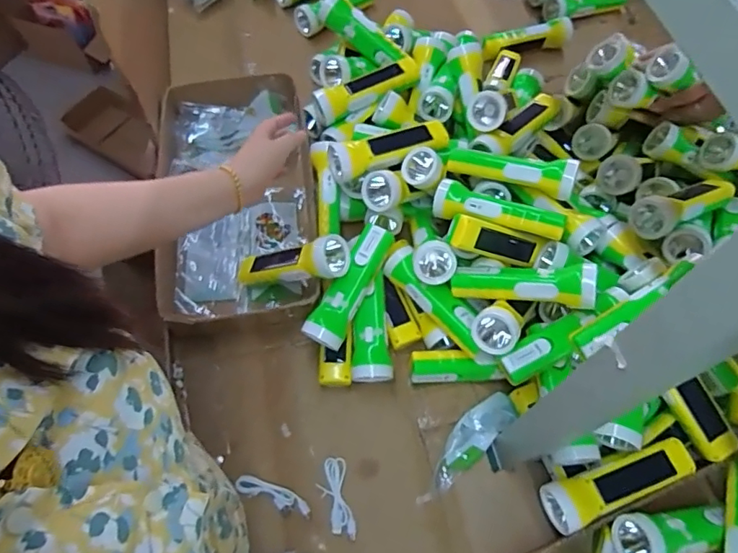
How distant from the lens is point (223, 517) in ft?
1.23

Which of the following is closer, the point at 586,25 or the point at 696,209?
the point at 696,209

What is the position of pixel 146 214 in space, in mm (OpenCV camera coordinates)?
(-234, -65, 551)

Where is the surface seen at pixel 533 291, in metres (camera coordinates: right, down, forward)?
(0.198, 0.018, 0.633)

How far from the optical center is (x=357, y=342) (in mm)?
683

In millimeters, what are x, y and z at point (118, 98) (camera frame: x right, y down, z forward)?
(-951, -676, 1988)

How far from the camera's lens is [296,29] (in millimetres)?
1069

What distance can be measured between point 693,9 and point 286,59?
0.91 meters

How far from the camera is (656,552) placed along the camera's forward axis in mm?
553

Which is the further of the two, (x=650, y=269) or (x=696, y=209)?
(x=696, y=209)

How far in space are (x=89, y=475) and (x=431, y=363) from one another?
0.47 m

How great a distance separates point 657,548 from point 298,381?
0.46 m

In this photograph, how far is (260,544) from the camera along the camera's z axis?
2.035ft

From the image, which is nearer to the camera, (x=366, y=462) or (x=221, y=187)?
(x=221, y=187)

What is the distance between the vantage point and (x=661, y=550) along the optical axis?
1.812 ft

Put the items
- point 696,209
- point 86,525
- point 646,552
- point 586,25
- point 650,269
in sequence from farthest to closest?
1. point 586,25
2. point 696,209
3. point 650,269
4. point 646,552
5. point 86,525

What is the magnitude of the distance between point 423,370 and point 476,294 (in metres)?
0.12

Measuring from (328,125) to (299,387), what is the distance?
404mm

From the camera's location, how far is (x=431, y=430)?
68.4 centimetres

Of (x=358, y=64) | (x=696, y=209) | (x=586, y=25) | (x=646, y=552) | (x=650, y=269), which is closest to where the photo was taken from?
(x=646, y=552)

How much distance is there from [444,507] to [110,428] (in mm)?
468

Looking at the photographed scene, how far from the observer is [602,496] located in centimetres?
58.0

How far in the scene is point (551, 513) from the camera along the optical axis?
59.3 centimetres
